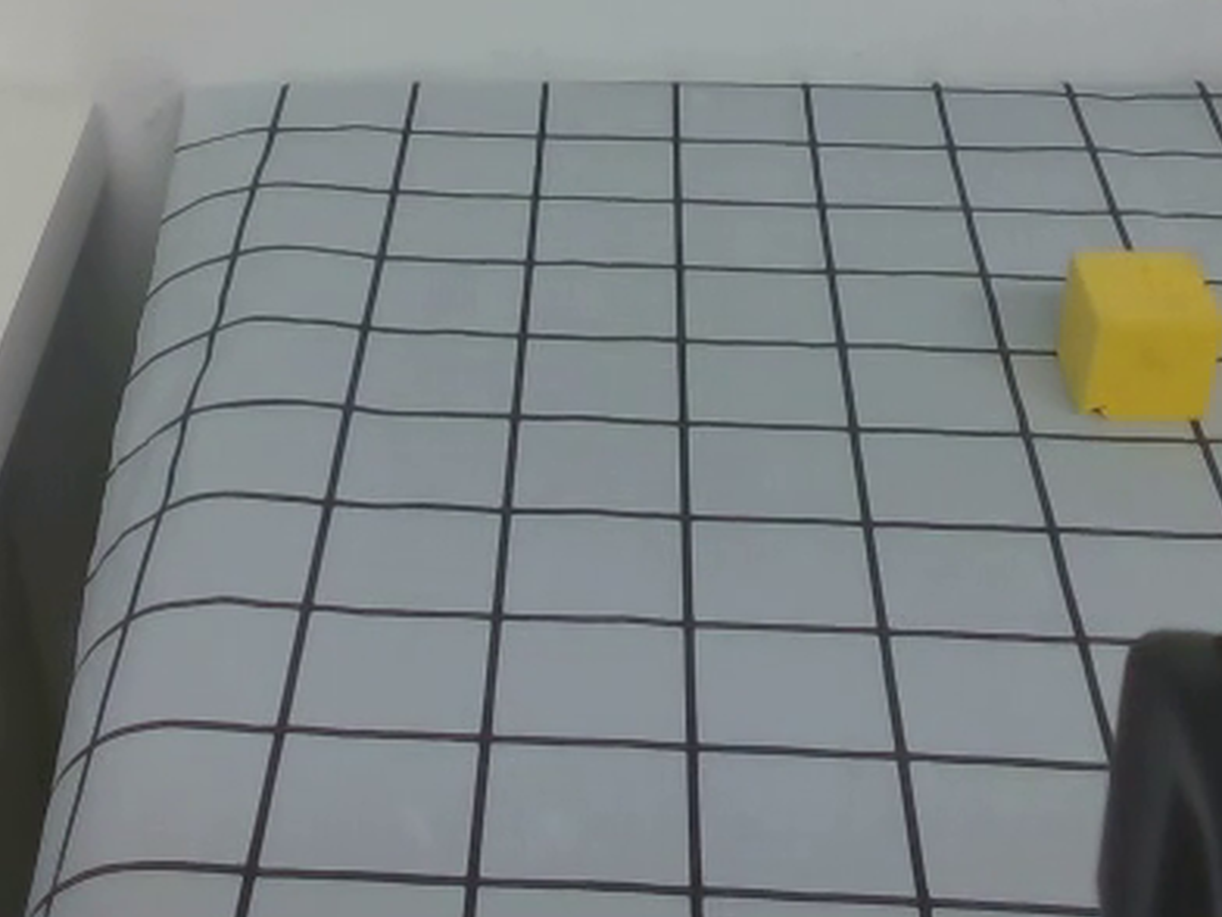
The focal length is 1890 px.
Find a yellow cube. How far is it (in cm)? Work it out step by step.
Position in the image: (1142, 319)
Edge pixels: (1140, 254), (1140, 419)
Size in the image = 419 - 254 = 165 px
True size: about 4.5 cm
Distance from the camera = focal length * true size / size in the image = 1890 * 4.5 / 165 = 51.5 cm
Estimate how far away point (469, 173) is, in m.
0.62
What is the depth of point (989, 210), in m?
0.60
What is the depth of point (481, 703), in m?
0.43
